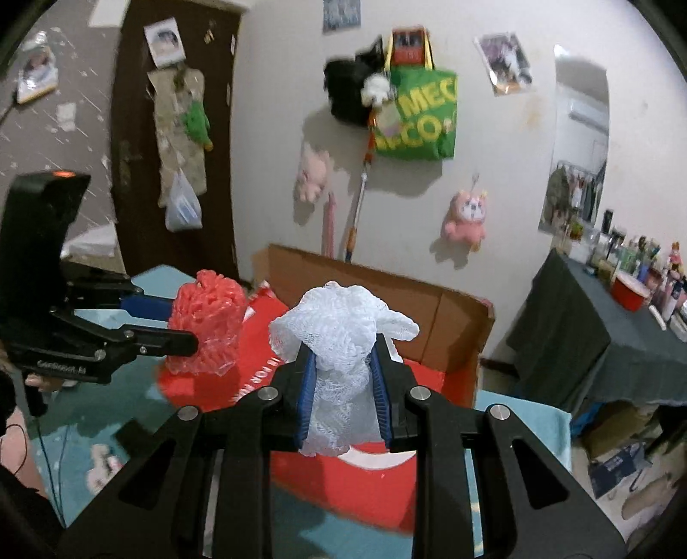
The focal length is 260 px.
Input: distance from camera to the point at column 540, row 386 in m?
Output: 0.651 m
Input: What's the z-distance of the point at column 441, row 97 from the camera in m?
Output: 0.725 m
Input: Of the point at column 425, row 394 and the point at column 314, row 300, is the latter farther from the camera? True or false?
Output: true
Input: What's the depth to the point at column 529, row 323 in m?
Output: 0.930 m
Input: How much distance separates the camera from the point at column 267, row 292 in m?
Output: 0.440 m
Input: Report the depth value at the point at column 285, row 122. [m]
Output: 1.210 m
